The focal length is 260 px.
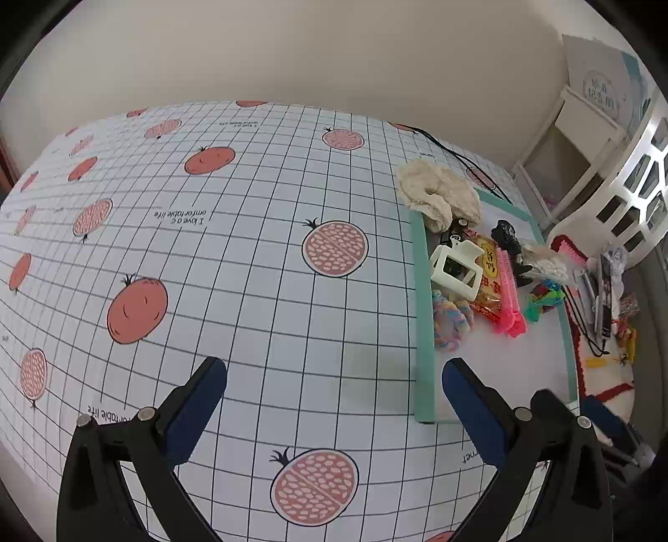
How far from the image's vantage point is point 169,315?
18.1 cm

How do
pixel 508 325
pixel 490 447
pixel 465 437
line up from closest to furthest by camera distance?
pixel 490 447
pixel 465 437
pixel 508 325

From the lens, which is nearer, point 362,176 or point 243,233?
point 243,233

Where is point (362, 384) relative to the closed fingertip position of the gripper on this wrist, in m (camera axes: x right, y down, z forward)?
(0.023, 0.039, 0.055)

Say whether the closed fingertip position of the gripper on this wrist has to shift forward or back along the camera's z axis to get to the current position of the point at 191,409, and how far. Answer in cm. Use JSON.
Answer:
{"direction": "back", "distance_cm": 6.1}

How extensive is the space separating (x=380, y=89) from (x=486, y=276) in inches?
17.95

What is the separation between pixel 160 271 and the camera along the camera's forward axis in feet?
0.645

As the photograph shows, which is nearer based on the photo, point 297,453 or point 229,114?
point 297,453

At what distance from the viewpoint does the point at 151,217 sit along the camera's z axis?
220mm

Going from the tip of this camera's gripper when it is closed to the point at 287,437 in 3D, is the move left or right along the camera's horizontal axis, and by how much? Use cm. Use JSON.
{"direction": "left", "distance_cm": 3.2}

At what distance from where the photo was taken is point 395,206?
288 millimetres

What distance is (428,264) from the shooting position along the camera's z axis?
0.210 metres

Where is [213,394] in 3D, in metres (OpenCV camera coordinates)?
(-0.047, 0.042, 0.088)

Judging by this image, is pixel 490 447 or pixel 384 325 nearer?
pixel 490 447

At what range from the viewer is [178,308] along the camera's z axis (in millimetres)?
186

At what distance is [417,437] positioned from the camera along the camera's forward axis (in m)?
0.170

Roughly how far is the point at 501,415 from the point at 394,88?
585 millimetres

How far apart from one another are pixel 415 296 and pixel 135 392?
0.857 ft

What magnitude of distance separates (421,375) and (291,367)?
10.1 centimetres

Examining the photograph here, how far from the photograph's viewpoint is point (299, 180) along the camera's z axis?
279 millimetres

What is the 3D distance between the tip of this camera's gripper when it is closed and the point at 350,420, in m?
0.076

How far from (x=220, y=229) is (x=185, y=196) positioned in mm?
73

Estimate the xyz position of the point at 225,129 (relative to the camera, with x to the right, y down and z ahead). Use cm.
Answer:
(-16.4, -24.2, 31.4)

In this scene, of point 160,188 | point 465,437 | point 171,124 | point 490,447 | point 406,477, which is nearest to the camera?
point 490,447

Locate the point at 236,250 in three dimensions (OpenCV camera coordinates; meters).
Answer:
(-0.088, -0.034, 0.221)

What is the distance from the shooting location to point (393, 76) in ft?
1.266

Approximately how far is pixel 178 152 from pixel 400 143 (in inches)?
13.68
